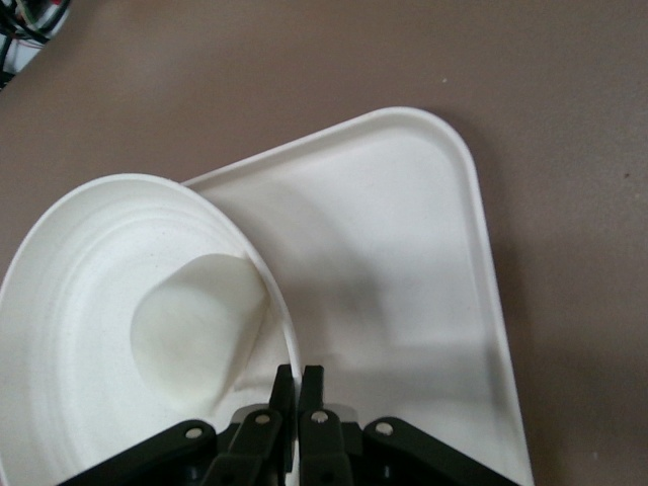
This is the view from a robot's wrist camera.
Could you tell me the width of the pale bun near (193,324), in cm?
Around 5.6 cm
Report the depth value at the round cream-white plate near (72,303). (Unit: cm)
Around 22.7 cm
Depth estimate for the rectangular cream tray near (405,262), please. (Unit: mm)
Around 165 mm
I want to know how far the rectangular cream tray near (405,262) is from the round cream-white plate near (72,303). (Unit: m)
Around 0.194 m
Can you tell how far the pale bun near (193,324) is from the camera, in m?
Around 0.166 m
